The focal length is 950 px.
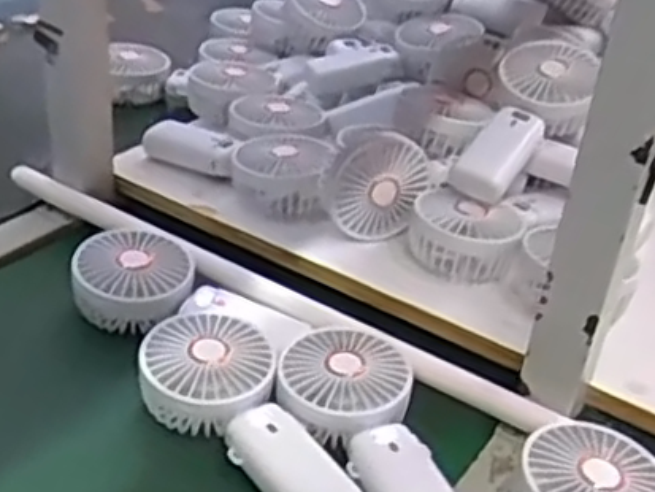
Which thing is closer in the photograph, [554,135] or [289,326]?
[289,326]

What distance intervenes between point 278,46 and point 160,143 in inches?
10.40

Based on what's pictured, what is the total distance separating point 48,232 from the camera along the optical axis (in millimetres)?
795

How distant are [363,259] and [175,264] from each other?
0.143m

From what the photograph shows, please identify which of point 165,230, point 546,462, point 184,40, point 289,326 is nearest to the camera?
point 546,462

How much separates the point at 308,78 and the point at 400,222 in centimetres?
24.8

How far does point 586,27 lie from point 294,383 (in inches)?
21.40

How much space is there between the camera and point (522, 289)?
0.714m

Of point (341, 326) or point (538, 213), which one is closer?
point (341, 326)

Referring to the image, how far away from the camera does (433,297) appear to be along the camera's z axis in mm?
700

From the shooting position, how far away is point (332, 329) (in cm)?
65.4

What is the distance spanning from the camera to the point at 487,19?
964mm

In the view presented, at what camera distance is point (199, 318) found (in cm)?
64.4

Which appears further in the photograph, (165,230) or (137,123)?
(137,123)

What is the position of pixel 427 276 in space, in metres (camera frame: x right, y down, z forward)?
(0.075, 0.024, 0.724)

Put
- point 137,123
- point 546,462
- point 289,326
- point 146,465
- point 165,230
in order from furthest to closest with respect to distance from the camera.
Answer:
point 137,123 > point 165,230 > point 289,326 > point 146,465 > point 546,462

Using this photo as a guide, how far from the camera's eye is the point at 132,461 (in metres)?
0.595

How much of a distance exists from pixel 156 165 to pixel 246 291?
176mm

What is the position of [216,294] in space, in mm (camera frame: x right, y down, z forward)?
(-81, 35, 689)

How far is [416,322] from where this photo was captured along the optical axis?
2.305 ft

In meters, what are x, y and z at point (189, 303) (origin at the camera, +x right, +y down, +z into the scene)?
(-0.099, 0.041, 0.676)

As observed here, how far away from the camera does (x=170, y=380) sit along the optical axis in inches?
23.55

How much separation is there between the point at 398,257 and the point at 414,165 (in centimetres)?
7.3
